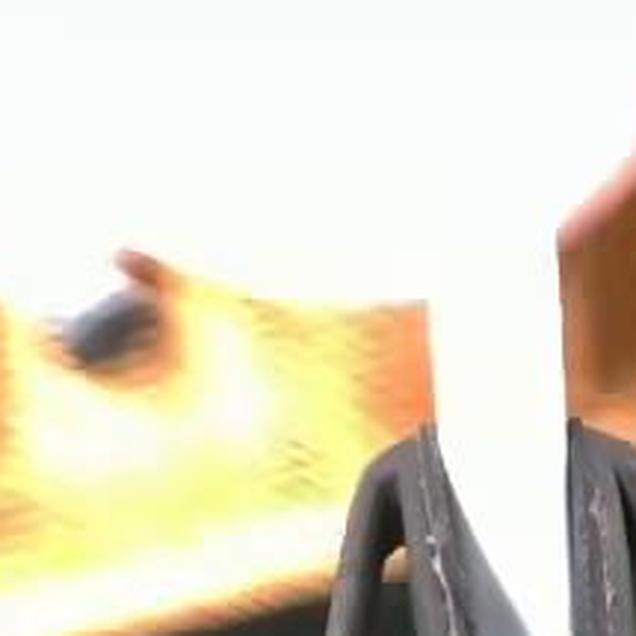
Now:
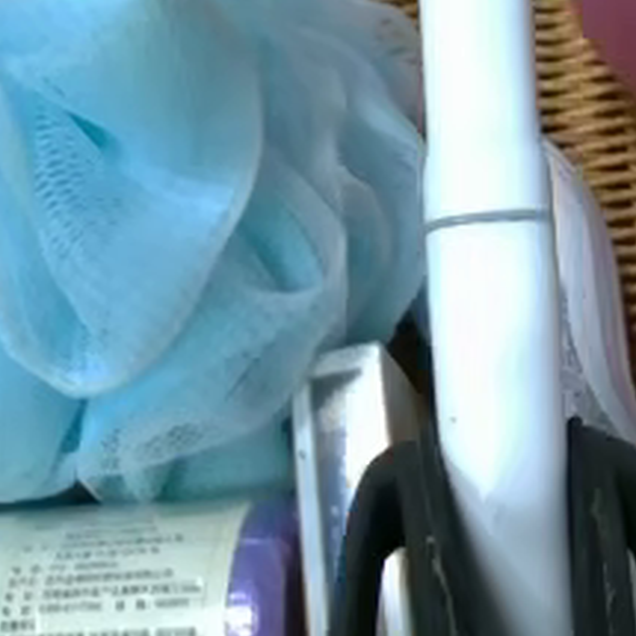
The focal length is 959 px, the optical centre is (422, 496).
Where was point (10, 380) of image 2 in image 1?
out of view
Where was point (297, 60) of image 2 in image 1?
out of view
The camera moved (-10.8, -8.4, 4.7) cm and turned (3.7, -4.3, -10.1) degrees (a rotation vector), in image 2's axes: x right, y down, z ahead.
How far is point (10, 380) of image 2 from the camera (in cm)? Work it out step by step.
Same point in image 1: out of view, so can't triangulate
Estimated depth ≈ 15.9 cm
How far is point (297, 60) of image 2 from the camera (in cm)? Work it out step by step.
Same point in image 1: out of view, so can't triangulate
Estimated depth ≈ 16.6 cm
